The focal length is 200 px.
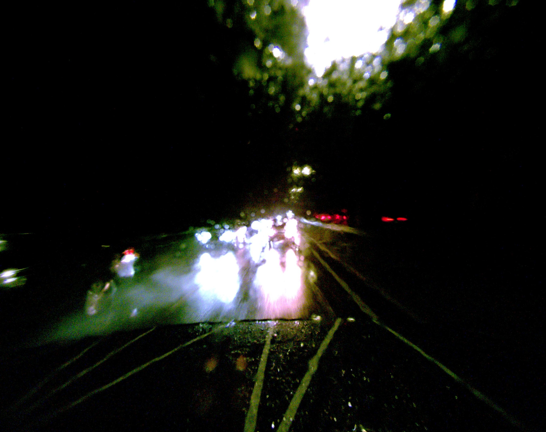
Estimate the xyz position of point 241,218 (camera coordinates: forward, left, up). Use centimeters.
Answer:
(5918, 922, -71)

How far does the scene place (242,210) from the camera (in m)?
59.1

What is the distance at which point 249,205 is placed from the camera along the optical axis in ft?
190

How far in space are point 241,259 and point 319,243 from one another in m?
4.76

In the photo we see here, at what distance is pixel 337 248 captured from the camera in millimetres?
8590

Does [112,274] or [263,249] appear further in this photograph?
[263,249]

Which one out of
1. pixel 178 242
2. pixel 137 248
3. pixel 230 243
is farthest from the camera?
pixel 178 242

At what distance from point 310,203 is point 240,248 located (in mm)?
14343

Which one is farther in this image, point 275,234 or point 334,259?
point 275,234

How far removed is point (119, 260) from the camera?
10.0 ft

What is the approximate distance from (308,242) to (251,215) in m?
67.6

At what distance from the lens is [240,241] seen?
12.2 m

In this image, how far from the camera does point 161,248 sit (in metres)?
13.5

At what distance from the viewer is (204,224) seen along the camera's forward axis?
99.0 feet

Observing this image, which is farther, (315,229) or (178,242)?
(315,229)

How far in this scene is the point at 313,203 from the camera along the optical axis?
23438mm

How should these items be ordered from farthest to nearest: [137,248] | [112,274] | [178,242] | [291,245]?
[178,242] → [291,245] → [137,248] → [112,274]

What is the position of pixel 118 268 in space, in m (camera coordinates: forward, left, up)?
(2.98, 2.33, -0.79)

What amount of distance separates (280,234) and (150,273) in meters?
8.26

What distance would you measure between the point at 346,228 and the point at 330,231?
308 centimetres

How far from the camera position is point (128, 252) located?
10.7 ft

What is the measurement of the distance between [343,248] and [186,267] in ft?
21.8

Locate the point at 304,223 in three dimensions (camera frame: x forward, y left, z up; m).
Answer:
(31.00, -5.06, -1.14)
